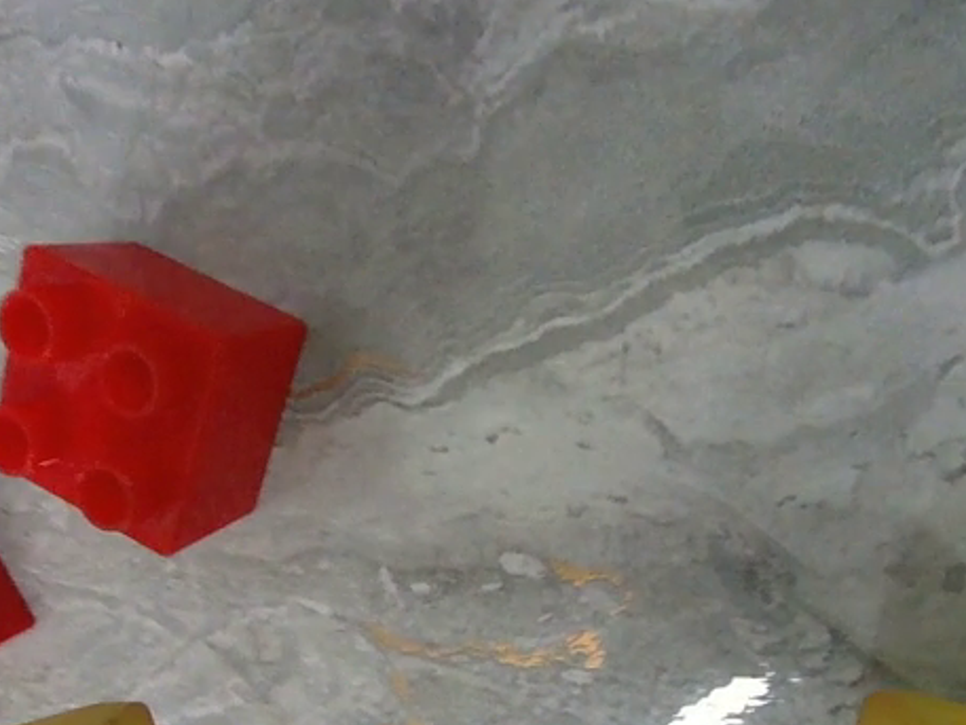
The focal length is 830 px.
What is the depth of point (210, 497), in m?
0.111
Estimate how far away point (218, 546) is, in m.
0.128
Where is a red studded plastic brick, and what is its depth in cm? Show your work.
Position in the image: (151, 373)
Endpoints: (84, 512), (185, 268)
Size in the image = √((185 − 84)² + (512 − 268)²) = 264 px
Real size ≈ 3.5 cm
Depth = focal length × real size ÷ size in the image = 830 × 3.5 ÷ 264 = 11.0 cm
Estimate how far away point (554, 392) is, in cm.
10.6
